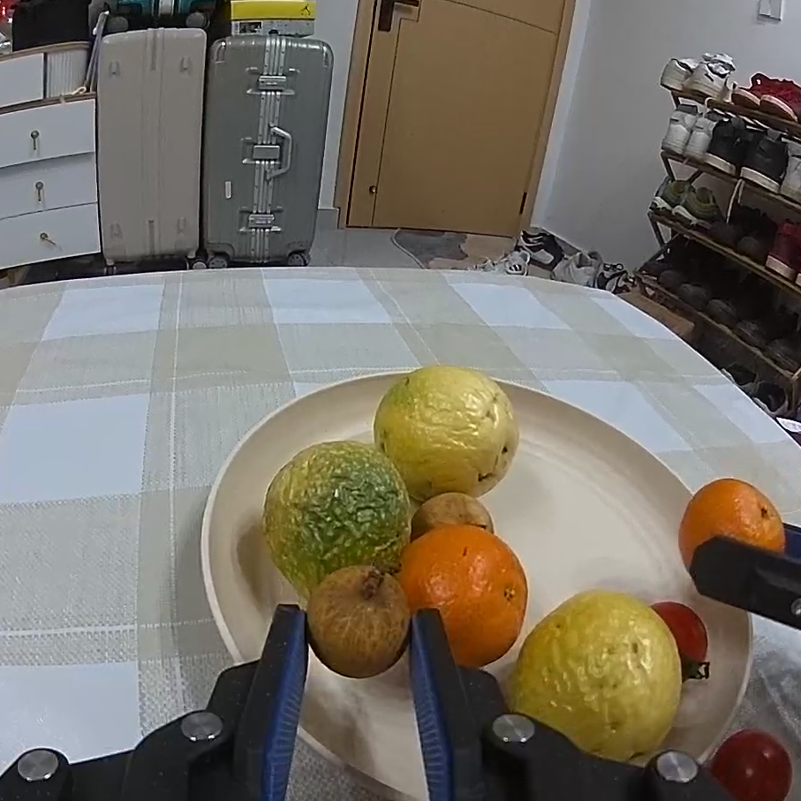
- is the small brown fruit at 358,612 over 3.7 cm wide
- no
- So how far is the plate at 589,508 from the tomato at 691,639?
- 8.7 cm
